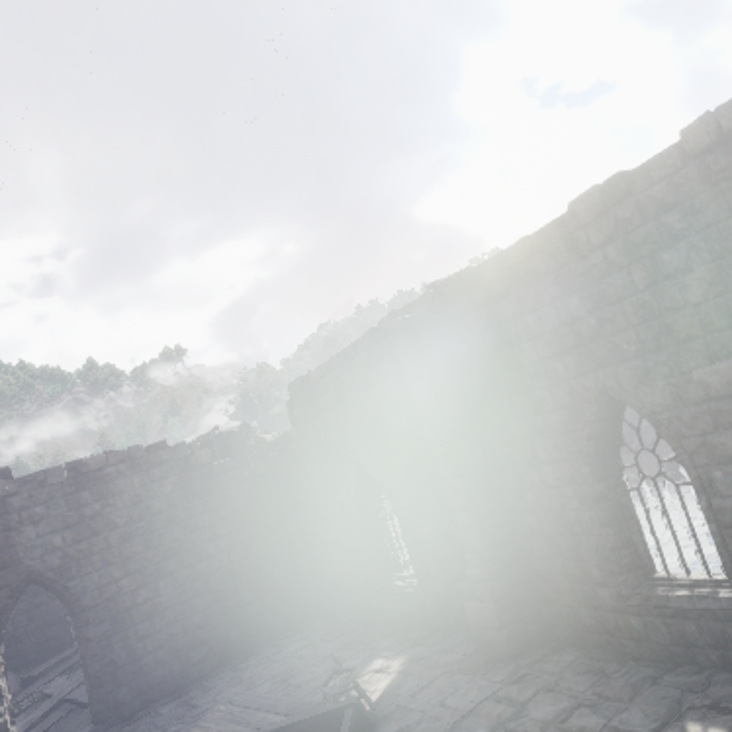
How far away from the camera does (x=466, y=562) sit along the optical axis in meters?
13.4

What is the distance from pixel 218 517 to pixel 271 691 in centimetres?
564

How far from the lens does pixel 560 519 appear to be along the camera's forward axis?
35.1 feet

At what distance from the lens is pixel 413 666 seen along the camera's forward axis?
13.4m

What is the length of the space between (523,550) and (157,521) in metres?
11.4

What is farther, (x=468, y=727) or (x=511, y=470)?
(x=511, y=470)

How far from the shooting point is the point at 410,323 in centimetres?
1233

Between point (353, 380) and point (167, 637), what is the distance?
898 centimetres

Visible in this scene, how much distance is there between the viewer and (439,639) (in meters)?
14.4

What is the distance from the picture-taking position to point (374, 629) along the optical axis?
17.2 m

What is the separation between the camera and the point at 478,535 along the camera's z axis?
1205cm

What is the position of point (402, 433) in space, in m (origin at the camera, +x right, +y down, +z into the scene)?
(0.91, 1.48, 14.39)

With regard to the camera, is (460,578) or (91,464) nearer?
(460,578)

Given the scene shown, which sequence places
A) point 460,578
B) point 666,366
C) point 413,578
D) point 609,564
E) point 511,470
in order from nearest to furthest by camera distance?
point 666,366 < point 609,564 < point 511,470 < point 460,578 < point 413,578

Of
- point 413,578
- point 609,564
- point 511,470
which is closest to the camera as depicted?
point 609,564

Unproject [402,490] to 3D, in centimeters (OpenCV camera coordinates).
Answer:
(94, 282, 1493)

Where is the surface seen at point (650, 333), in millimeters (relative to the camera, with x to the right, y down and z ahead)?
(3995, -440, 8252)

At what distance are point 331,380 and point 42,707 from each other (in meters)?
13.0

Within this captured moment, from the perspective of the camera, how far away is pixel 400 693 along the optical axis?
12.4 m

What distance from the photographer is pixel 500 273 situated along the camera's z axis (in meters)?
10.6

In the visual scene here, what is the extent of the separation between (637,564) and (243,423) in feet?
54.5

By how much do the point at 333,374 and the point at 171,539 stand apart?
7063 mm

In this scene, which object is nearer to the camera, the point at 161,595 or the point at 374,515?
the point at 374,515
